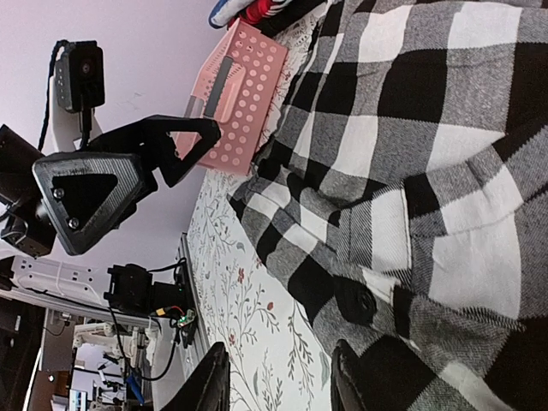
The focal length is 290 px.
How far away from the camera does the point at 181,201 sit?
2.265 feet

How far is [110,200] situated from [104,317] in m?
0.739

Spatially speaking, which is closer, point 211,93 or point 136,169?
point 136,169

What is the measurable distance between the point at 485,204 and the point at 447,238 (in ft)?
0.071

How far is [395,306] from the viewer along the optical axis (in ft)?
0.350

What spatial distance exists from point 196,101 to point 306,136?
1.378 feet

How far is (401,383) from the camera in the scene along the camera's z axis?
102mm

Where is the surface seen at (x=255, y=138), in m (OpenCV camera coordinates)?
(-0.026, -0.085, 0.372)

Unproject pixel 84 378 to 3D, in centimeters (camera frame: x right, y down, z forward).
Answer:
(-278.7, 255.2, 308.8)

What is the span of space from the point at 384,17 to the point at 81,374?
16.238ft

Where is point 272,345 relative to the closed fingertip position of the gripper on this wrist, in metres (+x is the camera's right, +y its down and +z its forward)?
(-0.004, 0.071, 0.140)

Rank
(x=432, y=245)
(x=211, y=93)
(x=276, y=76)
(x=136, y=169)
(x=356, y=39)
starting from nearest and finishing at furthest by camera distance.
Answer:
(x=432, y=245), (x=136, y=169), (x=356, y=39), (x=211, y=93), (x=276, y=76)

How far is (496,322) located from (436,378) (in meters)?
0.034

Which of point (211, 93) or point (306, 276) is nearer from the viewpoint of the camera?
point (306, 276)

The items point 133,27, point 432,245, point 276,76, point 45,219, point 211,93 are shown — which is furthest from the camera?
point 133,27

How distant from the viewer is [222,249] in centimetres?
40.6

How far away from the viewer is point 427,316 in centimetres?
9.6

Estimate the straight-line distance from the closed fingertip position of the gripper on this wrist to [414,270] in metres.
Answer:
0.062

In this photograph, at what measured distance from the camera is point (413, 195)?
0.119 metres

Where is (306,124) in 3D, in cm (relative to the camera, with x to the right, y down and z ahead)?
(2.8, -7.0, 25.2)

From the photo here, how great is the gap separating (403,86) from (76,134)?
23.5 centimetres

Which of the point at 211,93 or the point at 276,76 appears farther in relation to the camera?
the point at 276,76

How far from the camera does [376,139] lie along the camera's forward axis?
16.7 cm

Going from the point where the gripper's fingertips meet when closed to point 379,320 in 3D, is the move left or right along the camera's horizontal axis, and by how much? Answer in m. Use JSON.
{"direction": "right", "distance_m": 0.044}

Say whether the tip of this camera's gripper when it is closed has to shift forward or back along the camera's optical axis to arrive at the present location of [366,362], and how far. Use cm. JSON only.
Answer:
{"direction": "forward", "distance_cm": 2.7}

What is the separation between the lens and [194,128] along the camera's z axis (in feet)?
0.708

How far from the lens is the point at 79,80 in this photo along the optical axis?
16.8 centimetres
